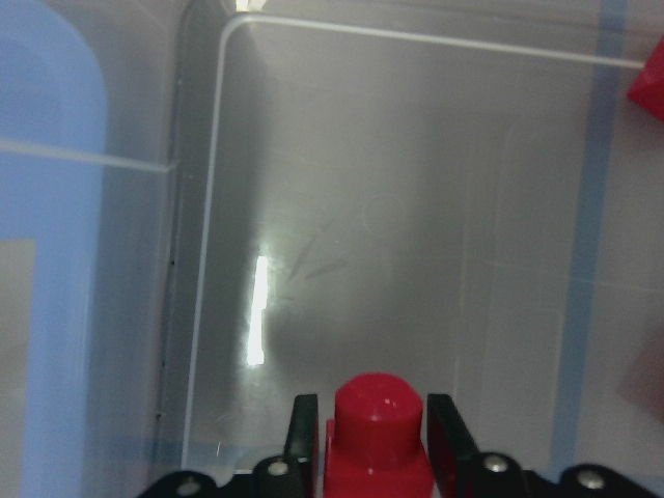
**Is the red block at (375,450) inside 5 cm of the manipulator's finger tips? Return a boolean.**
True

